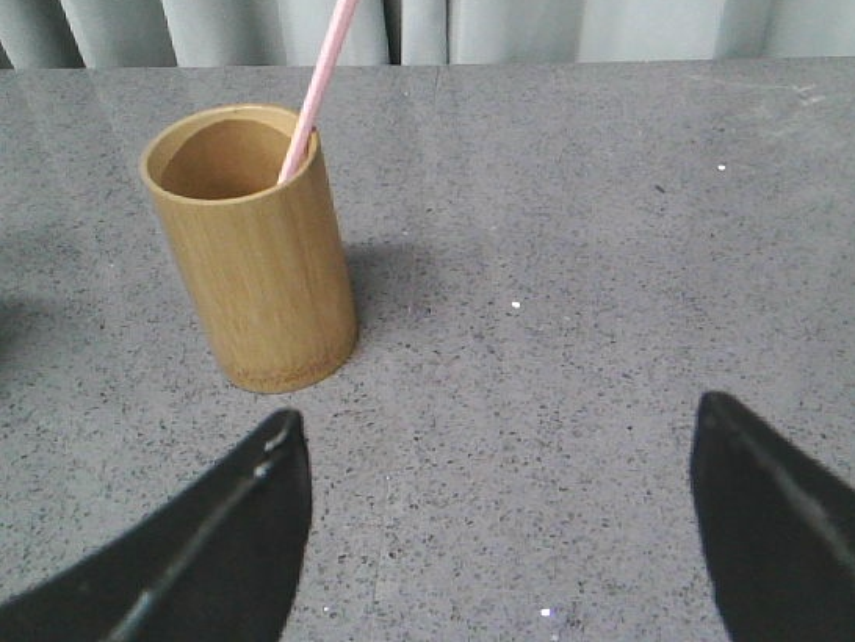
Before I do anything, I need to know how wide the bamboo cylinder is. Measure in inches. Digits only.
2.9
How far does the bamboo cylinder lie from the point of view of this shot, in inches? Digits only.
13.3
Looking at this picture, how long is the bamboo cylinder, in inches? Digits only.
5.8
